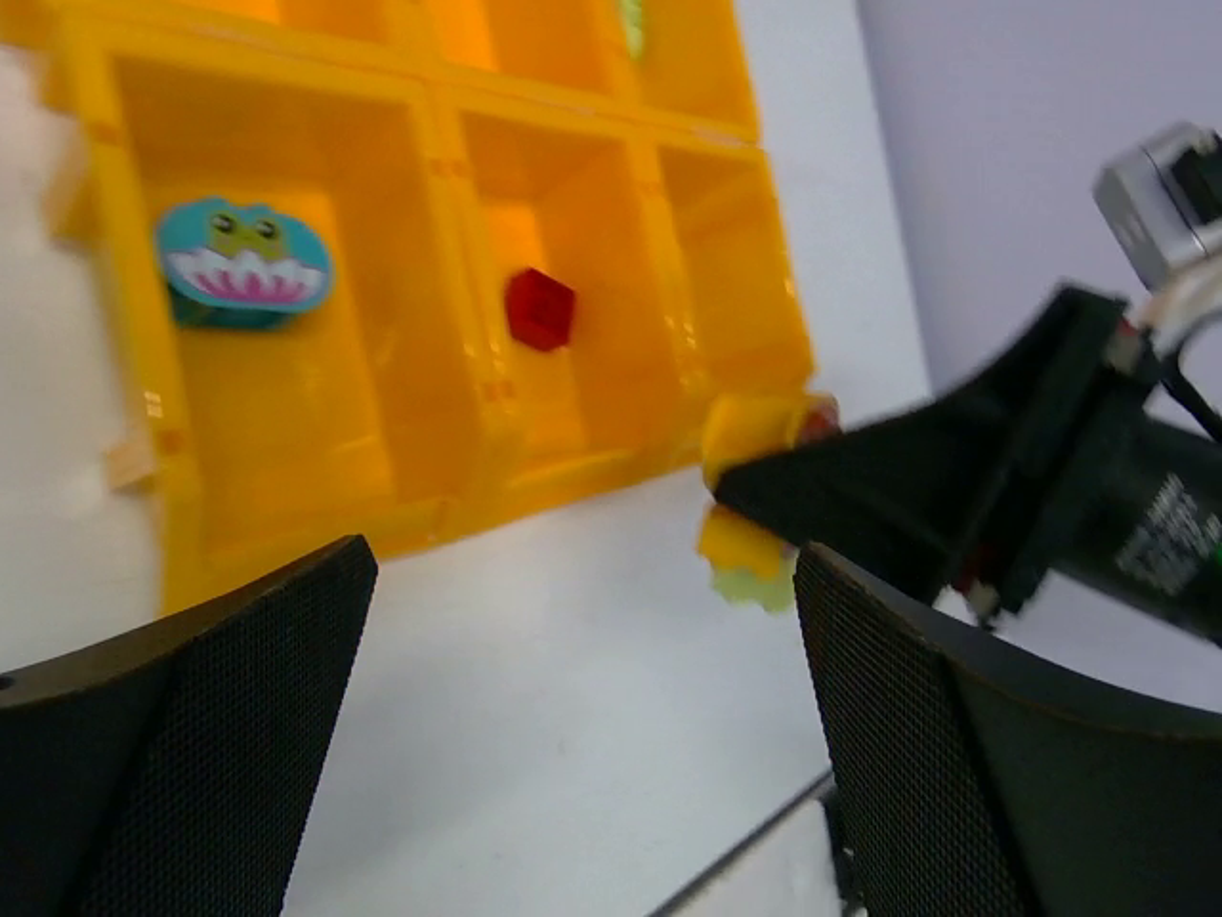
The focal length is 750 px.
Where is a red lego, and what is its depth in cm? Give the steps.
Location: (541, 304)
Edge pixels: (541, 272), (541, 350)
Size in the image = 350 - 272 = 78 px
Real size ≈ 4.0 cm
Depth = focal length × real size / size in the image = 750 × 4.0 / 78 = 38.5 cm
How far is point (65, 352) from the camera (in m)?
0.259
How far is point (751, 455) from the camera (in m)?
0.257
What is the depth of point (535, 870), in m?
0.363
